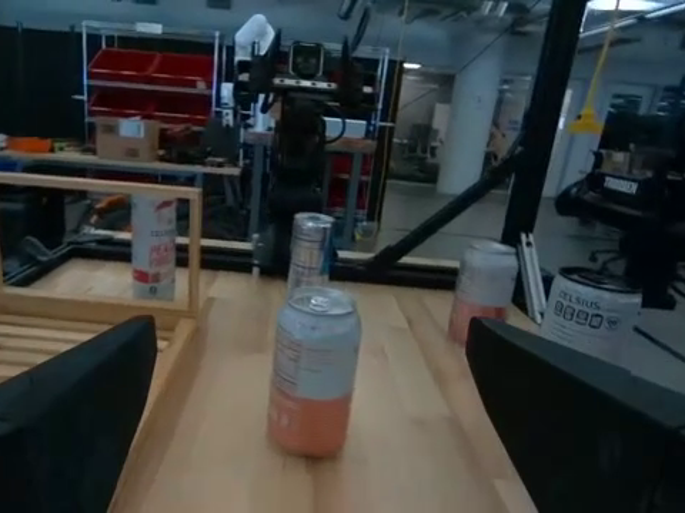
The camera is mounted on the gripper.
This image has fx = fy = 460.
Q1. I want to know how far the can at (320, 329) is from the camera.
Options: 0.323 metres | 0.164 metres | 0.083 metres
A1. 0.323 metres

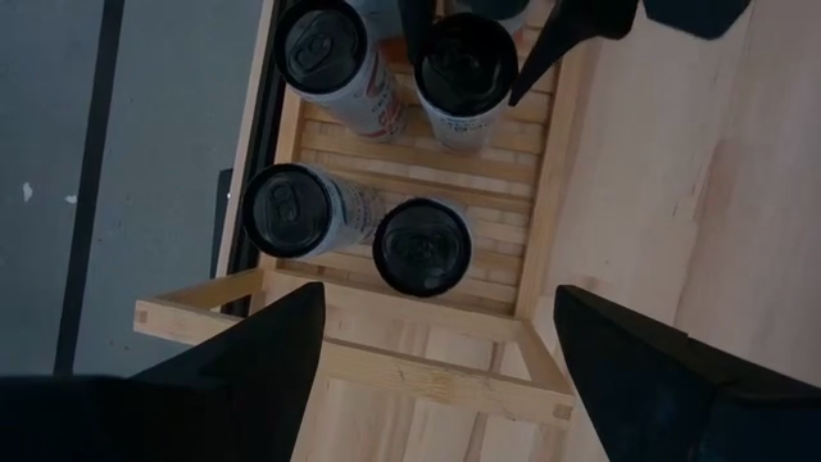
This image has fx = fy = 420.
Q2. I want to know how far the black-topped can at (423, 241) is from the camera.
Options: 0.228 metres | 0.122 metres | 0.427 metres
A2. 0.228 metres

